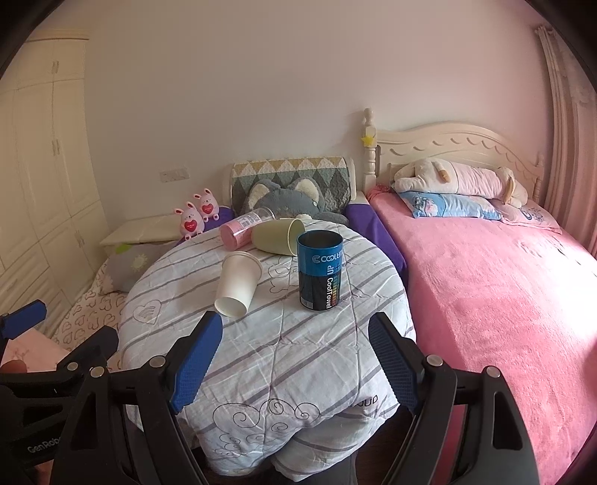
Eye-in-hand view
(1) If a box is put right beside the plush toy near <459, 181> on its right-hand side in the picture, is it horizontally closer to the pink cup near <239, 231> than the plush toy near <459, 181> is?
Solution: No.
(2) If this shot were printed on clear film and looked at from the back, would the dark blue cup near <320, 269> appear on the left or right of the plush toy near <459, 181>?
Solution: Right.
(3) Suppose a laser rangefinder on the camera measures both. Which reflection returns later, the dark blue cup near <320, 269> or the pink cup near <239, 231>?
Solution: The pink cup.
